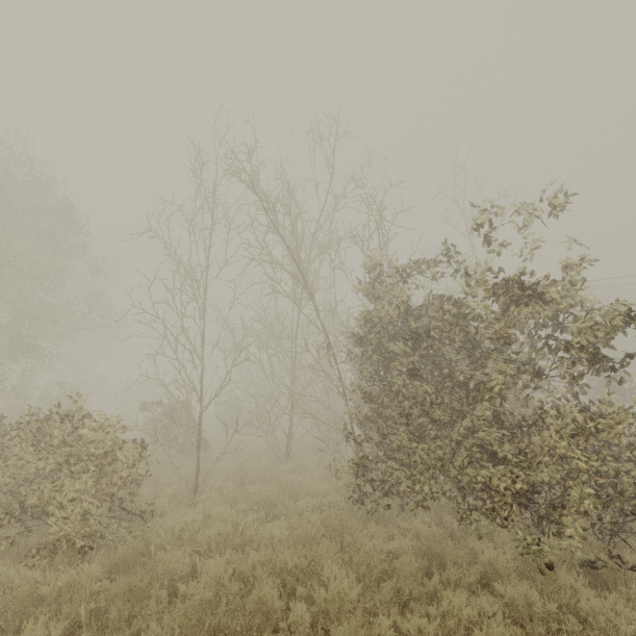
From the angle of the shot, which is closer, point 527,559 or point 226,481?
point 527,559

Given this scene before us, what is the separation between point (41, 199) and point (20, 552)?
1795 cm

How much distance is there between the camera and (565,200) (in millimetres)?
5233

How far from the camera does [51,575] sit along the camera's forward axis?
4654 mm

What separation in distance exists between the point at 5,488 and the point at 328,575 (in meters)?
6.21

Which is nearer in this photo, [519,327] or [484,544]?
[519,327]

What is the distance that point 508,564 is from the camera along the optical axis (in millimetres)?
5637

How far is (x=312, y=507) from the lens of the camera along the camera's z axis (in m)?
8.65

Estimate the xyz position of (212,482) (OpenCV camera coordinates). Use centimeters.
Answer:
(-304, 476, 957)

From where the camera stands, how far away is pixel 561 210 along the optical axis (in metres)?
5.54

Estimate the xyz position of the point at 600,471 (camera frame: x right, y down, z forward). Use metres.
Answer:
(5.09, 2.77, 6.07)

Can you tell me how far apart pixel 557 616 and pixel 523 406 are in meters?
2.98

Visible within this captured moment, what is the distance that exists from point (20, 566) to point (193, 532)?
2541 millimetres

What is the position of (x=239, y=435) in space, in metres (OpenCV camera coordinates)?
(-4.77, 7.21, 20.25)

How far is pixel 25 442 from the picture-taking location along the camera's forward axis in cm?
583

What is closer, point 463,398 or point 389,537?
point 463,398

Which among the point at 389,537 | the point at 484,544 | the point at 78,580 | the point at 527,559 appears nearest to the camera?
the point at 78,580

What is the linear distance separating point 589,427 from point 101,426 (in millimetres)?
9044

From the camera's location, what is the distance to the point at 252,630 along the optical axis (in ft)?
13.4

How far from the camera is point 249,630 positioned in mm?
4166

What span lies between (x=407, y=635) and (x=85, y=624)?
161 inches

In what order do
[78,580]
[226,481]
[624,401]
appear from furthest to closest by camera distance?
[624,401]
[226,481]
[78,580]

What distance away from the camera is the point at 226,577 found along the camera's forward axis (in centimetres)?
483
